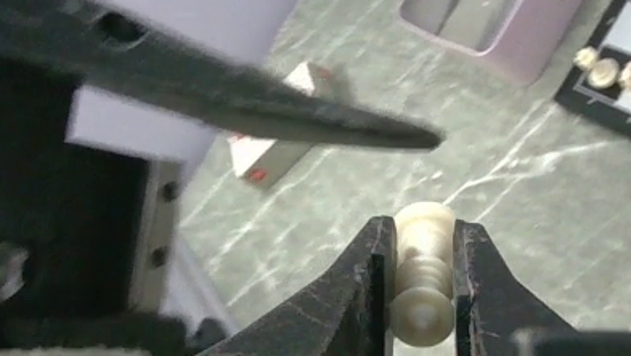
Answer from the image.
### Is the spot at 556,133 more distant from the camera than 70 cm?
No

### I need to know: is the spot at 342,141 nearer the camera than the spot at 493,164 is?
Yes

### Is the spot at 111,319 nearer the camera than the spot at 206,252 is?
Yes

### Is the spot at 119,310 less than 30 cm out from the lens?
Yes

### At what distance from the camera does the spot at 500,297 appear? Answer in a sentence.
It's roughly 10.0 cm from the lens.

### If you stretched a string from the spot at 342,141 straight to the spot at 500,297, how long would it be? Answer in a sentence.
The distance is about 9.3 cm.

